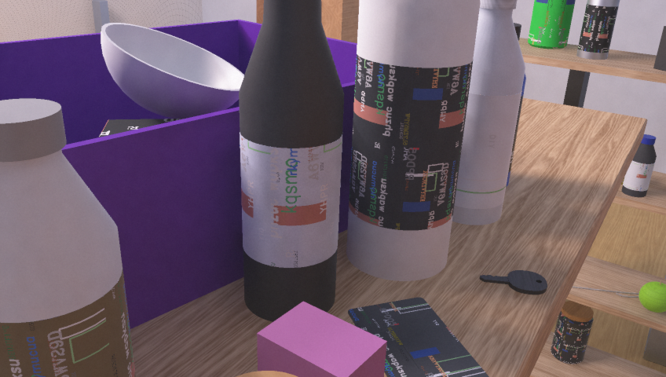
How far is pixel (10, 31) from me, looking through this camera?
a. 895.2cm
b. 508.9cm
c. 289.3cm
-> c
Estimate the true distance between the key at (520, 281) and the bottle at (489, 115).
a. 7.8cm
b. 21.7cm
c. 4.7cm
d. 13.0cm
-> d
Distance of the bowl at (173, 60) relative to pixel (225, 96)?
a. 21.9cm
b. 10.7cm
c. 92.8cm
d. 45.1cm
-> b
How far is the key at (520, 281) from me, looking through this camera?
a. 79.3cm
b. 42.0cm
-> b
Distance of the bottle at (489, 115) from the lens?
a. 46.6cm
b. 21.7cm
-> a
Next, the distance between pixel (10, 31) and pixel (656, 2).
a. 440.3cm
b. 290.1cm
-> b
Please determine whether pixel (656, 2) is closer to the camera than the bowl at (173, 60).
a. No
b. Yes
-> a
the camera and pixel (225, 96) more than 23cm apart?
a. Yes
b. No
-> a
